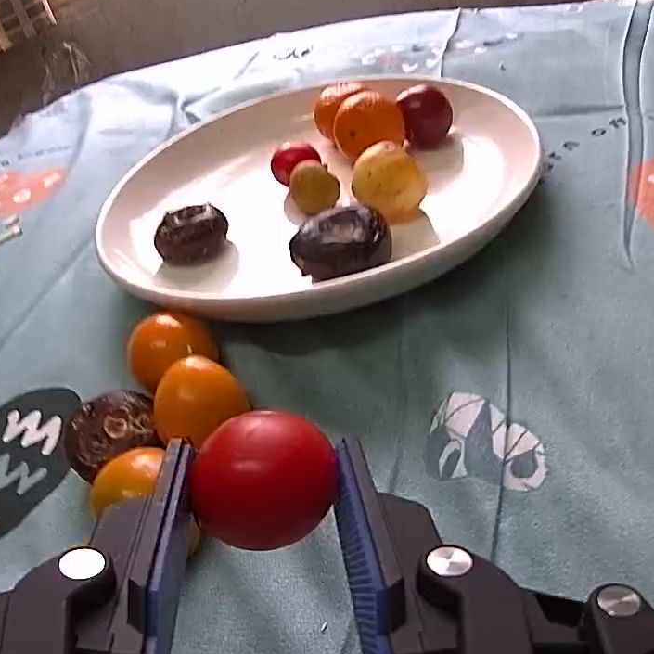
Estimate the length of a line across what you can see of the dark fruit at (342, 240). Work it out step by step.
Physical size ≈ 4.6 cm
Endpoints: (290, 254), (389, 229)
Size in the image = √((389 - 290)² + (254 - 229)²) = 102 px
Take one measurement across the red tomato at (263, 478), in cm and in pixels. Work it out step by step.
Physical size ≈ 2.8 cm
Endpoints: (263, 411), (263, 549)
Size in the image = 549 - 411 = 138 px
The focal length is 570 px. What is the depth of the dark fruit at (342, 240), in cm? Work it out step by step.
Depth = focal length · physical size / size in the image = 570 · 4.6 / 102 = 25.7 cm
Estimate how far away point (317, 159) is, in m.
0.332
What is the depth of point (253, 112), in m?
0.408
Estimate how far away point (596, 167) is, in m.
0.267
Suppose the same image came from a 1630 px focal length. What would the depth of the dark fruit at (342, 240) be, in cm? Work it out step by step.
Depth = focal length · physical size / size in the image = 1630 · 4.6 / 102 = 73.5 cm
